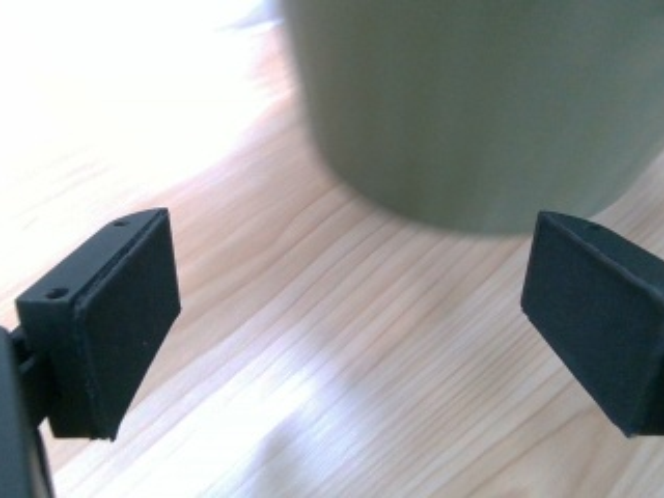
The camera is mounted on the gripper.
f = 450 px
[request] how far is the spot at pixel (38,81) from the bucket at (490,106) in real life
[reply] Approx. 27.0 centimeters
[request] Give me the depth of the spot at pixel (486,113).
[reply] Approx. 13.5 centimeters
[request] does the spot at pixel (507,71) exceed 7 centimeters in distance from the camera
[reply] Yes
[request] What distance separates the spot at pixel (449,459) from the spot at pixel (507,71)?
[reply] Approx. 11.3 centimeters
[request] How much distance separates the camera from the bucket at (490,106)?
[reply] Approx. 13.3 centimeters
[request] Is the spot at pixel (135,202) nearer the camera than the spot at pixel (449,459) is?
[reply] No
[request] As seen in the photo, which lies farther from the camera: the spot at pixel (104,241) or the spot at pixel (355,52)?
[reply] The spot at pixel (355,52)
